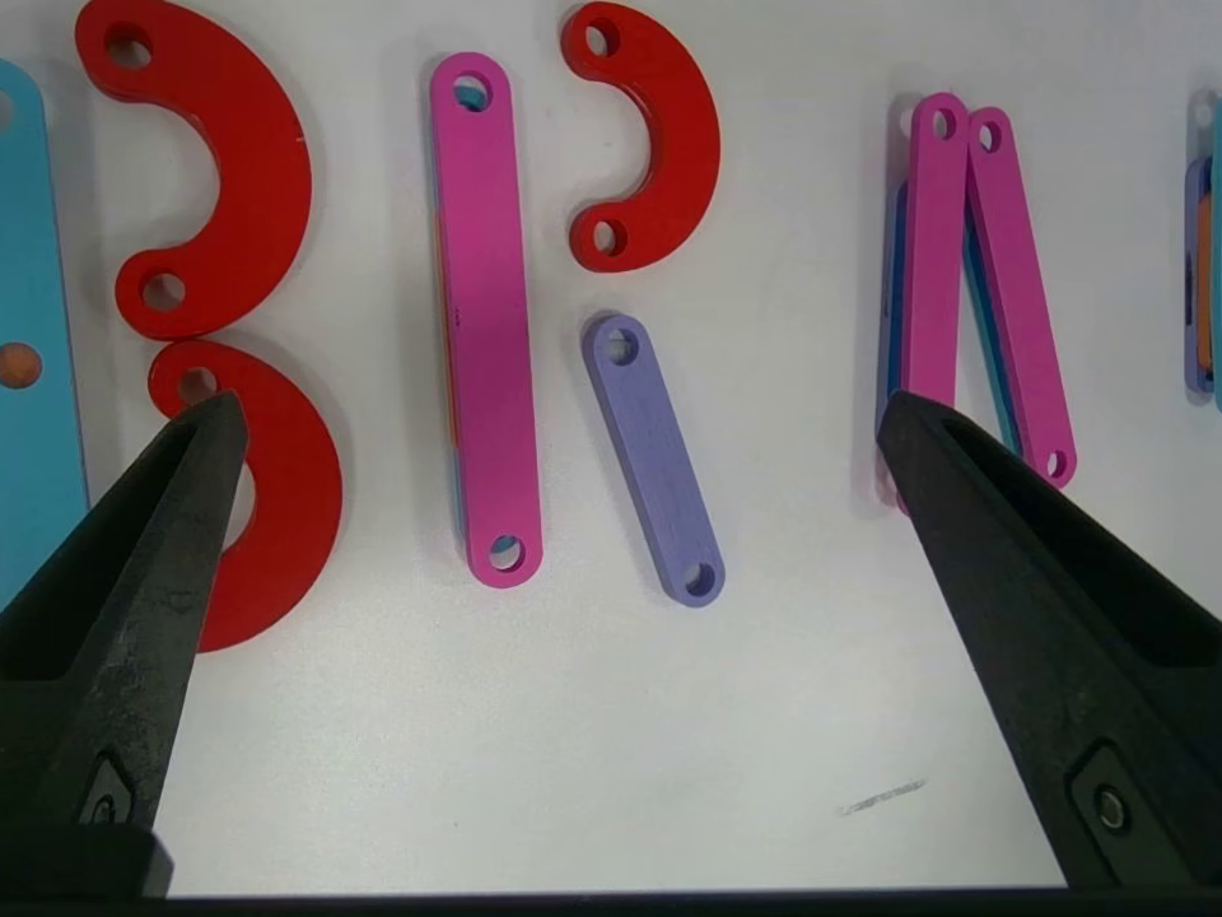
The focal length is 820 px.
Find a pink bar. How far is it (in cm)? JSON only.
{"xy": [476, 157], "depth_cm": 20.0}
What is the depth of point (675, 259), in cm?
23.1
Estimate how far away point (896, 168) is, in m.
0.257
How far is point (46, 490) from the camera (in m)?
0.170
